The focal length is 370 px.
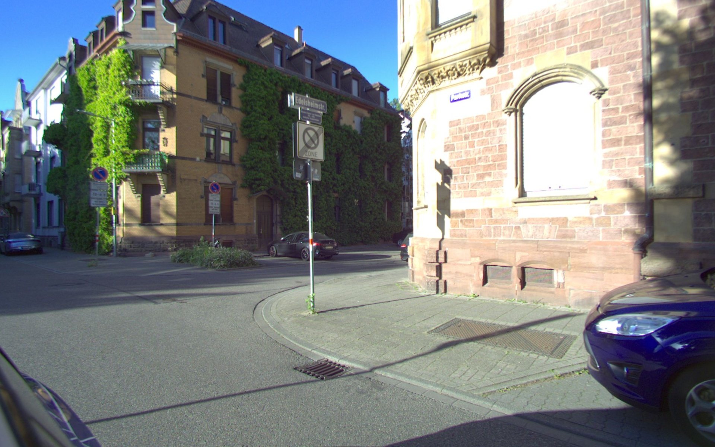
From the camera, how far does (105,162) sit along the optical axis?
65.6 ft

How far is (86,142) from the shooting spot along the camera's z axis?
74.1ft

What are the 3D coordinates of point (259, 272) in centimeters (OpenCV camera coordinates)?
(-377, 197, 1506)

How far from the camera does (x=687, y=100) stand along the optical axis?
508 centimetres

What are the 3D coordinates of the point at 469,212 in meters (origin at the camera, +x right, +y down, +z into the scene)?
(2.35, -0.19, 7.43)

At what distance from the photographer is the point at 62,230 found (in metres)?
29.1

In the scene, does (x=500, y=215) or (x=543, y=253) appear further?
(x=500, y=215)

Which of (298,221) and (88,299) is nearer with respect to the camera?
(88,299)

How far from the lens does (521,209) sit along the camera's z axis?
6.77 m

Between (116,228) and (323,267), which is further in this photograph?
(116,228)

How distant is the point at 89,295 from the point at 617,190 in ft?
35.5

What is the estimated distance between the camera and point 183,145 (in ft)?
65.9

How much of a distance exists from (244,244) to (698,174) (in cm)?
2088

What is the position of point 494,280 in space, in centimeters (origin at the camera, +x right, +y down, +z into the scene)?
(274, 109, 715)

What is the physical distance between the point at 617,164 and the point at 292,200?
2115 cm

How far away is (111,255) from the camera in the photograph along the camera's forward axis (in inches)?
805

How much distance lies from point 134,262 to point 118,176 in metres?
4.81

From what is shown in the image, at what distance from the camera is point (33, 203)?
3497 centimetres

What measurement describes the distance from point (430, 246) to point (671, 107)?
440 cm

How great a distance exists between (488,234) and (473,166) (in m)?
1.34

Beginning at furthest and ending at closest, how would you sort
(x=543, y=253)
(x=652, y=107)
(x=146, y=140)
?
(x=146, y=140) → (x=543, y=253) → (x=652, y=107)

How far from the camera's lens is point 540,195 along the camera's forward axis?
6789mm

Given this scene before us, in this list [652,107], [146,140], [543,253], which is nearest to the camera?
[652,107]
